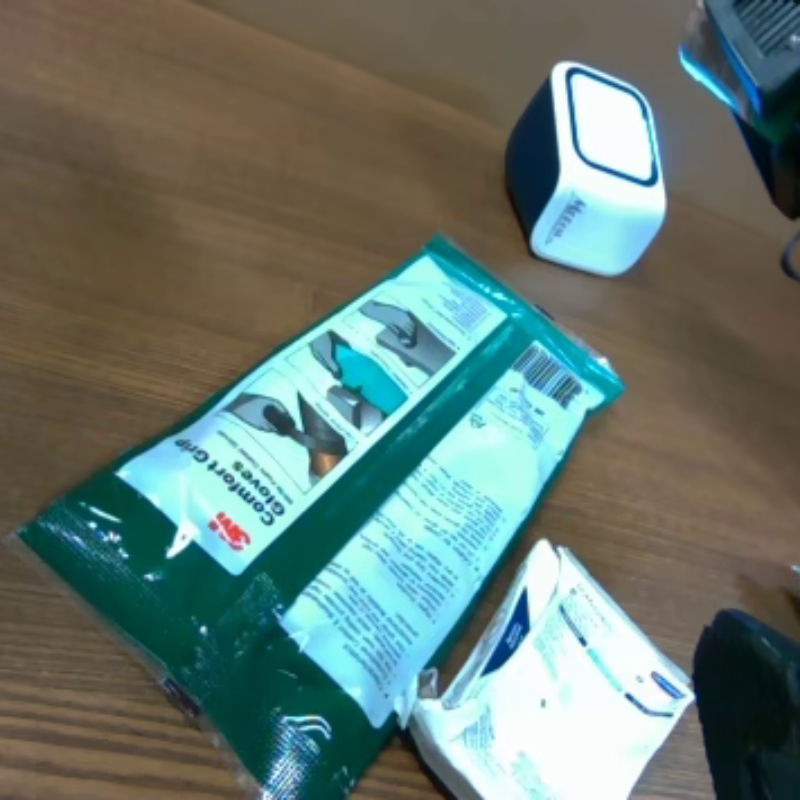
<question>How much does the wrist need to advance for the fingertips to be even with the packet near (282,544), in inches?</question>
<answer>5.9</answer>
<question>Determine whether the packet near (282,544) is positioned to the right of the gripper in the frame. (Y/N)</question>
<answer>N</answer>
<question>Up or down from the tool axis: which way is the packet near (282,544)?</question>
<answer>down</answer>
